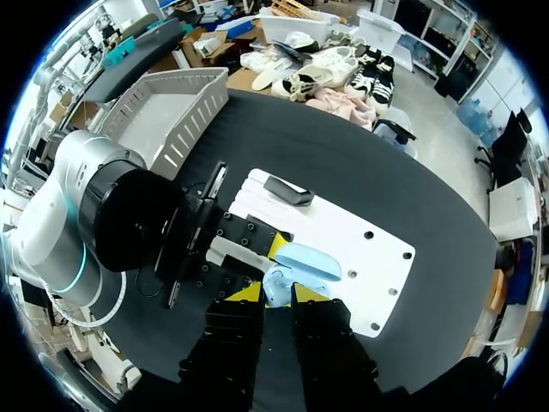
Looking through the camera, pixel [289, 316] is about 234 mm away.
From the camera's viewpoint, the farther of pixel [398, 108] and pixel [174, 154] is pixel [398, 108].
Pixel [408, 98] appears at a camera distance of 1244 mm.
